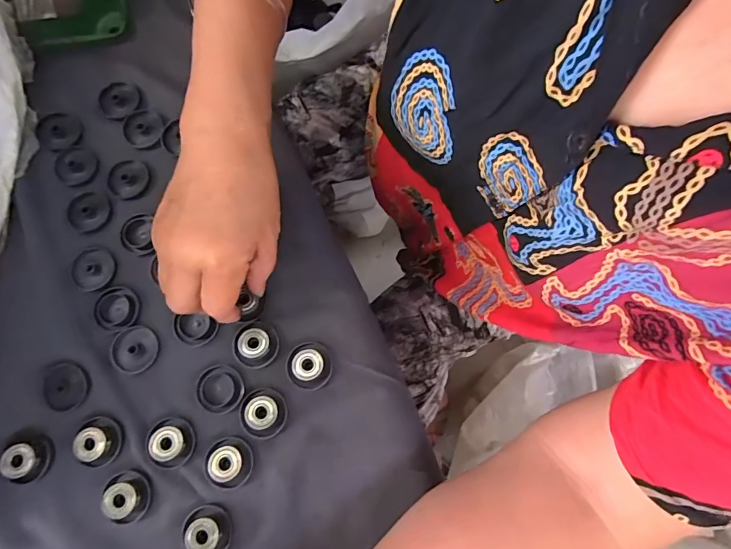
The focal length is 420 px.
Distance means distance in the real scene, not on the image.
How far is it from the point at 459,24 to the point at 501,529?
283mm

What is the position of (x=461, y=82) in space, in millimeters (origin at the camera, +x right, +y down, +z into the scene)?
(53, -106, 234)

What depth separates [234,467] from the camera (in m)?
0.286

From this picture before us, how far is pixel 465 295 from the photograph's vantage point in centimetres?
38.4

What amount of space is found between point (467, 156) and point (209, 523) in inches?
11.57

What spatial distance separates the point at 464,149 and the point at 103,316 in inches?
11.28

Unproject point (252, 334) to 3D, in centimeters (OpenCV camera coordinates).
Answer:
(-8.2, 4.4, 30.9)

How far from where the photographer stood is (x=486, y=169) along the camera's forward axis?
0.270 meters

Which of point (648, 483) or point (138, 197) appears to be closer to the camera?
point (648, 483)

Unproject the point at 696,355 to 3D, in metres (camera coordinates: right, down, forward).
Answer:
(0.160, 0.039, 0.205)

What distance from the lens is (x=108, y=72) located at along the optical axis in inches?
14.22

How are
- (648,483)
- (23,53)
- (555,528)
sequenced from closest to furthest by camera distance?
(648,483) → (555,528) → (23,53)

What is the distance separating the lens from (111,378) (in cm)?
31.0

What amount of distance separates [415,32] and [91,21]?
29.7 centimetres

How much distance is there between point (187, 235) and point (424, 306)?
237 mm

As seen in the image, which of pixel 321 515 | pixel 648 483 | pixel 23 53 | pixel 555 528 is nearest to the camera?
pixel 648 483

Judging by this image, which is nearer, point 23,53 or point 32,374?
point 32,374

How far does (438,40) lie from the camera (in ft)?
0.805

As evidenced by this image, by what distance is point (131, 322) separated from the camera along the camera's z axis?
1.043 feet

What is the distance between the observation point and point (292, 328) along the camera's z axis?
0.317 m

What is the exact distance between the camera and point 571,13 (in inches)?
6.90

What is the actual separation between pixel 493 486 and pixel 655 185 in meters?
0.192
